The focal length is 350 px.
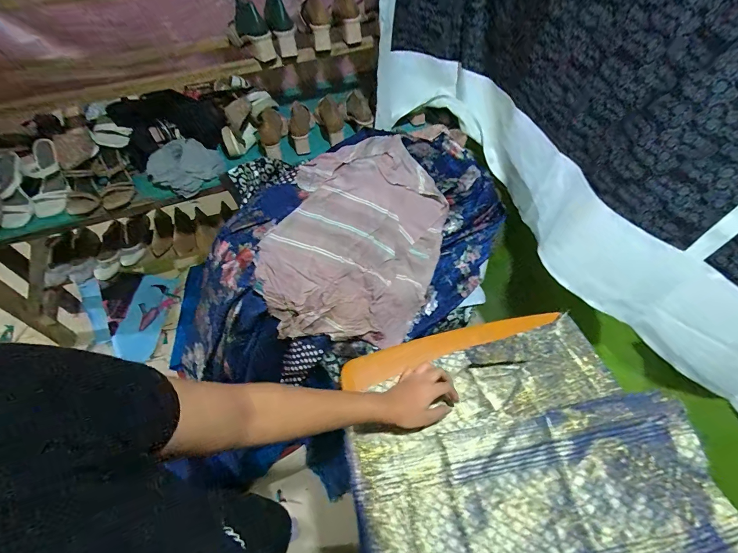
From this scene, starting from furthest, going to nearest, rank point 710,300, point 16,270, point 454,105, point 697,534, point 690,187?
1. point 16,270
2. point 454,105
3. point 710,300
4. point 690,187
5. point 697,534

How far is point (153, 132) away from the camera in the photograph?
1.129 meters

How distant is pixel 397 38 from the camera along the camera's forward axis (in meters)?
1.043

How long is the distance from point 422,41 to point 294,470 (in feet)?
4.748

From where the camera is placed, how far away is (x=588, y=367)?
0.639 meters

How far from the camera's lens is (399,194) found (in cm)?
82.2

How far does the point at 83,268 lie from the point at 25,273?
0.591 ft

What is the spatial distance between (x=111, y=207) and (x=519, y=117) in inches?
48.17

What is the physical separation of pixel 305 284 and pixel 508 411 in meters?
0.454

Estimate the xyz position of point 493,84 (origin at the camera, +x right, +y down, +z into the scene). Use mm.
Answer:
(357, -553, 1005)

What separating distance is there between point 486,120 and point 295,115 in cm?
61.8

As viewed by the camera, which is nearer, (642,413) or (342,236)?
(642,413)

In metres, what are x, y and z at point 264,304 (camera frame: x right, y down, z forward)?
(-0.234, 0.062, 0.779)

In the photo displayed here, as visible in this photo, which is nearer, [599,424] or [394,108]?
[599,424]

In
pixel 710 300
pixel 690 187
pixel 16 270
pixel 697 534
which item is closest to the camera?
pixel 697 534

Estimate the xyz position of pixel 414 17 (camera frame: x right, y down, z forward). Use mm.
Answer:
(132, -753, 1013)

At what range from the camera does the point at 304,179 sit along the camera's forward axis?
929mm

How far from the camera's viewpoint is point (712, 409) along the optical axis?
0.770 m

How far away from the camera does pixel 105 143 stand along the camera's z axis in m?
1.082

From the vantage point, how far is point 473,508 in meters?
0.505

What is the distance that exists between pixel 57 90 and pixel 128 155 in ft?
0.861

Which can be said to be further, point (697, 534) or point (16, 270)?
point (16, 270)

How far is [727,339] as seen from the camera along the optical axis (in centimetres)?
65.6
